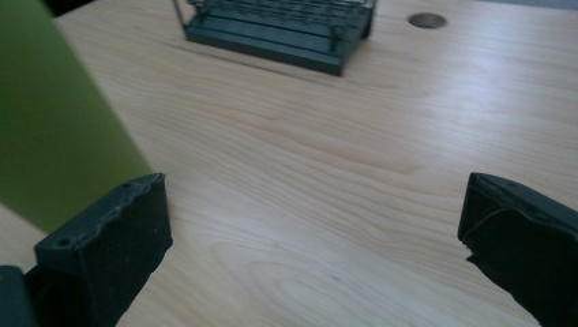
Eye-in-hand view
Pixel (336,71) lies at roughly 12.5 inches from the camera.
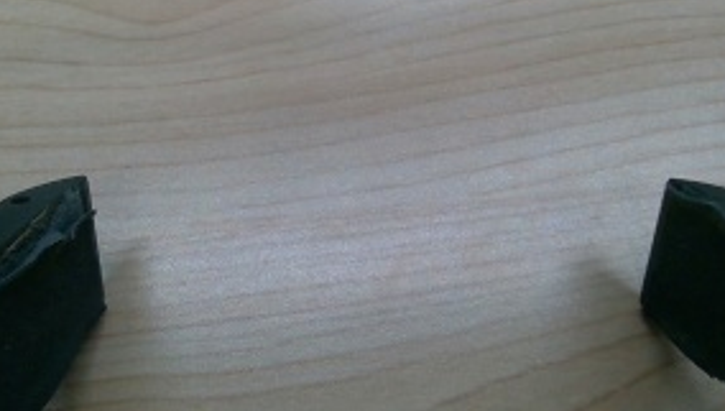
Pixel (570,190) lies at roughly 4.8 inches from the camera.
